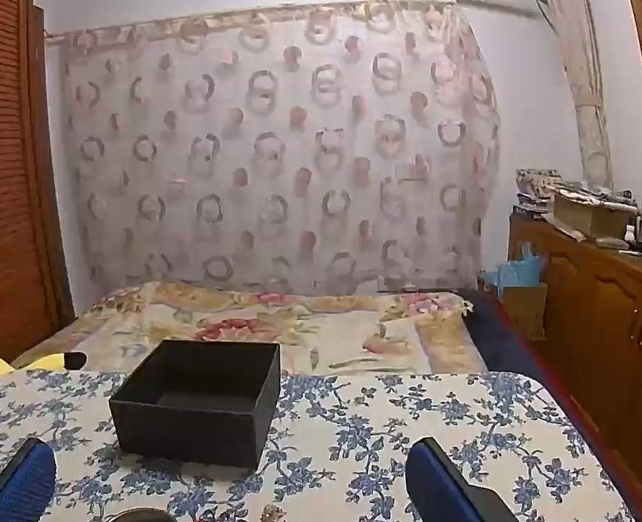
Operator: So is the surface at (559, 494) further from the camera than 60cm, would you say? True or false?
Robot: False.
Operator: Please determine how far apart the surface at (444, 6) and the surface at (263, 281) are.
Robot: About 182.8cm.
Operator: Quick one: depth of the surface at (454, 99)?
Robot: About 207.7cm.
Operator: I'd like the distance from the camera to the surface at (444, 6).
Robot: About 197.2cm.
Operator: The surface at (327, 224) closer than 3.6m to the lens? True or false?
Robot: True.
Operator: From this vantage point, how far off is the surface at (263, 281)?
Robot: About 229.5cm.
